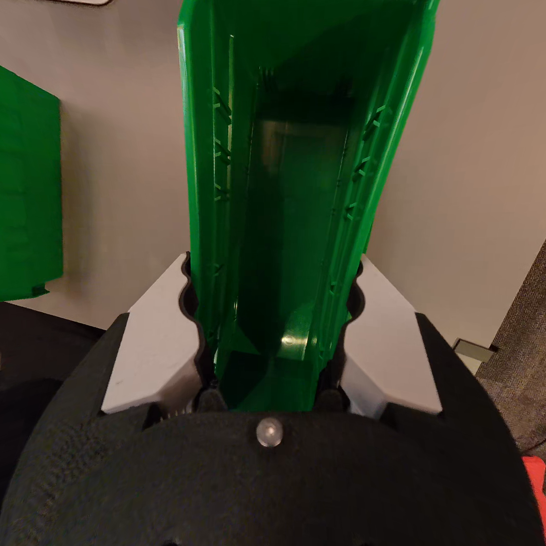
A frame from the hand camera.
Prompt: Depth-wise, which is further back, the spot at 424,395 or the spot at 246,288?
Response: spot at 246,288

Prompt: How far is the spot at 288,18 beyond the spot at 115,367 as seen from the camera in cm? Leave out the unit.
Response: 4.9

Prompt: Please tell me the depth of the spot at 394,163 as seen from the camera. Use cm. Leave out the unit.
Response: 26.9

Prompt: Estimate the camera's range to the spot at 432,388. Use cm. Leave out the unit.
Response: 6.2

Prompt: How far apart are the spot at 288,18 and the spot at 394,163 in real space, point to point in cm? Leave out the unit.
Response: 20.5

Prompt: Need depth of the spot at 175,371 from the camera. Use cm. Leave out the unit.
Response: 6.5

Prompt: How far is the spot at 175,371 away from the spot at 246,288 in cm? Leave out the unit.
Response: 14.2

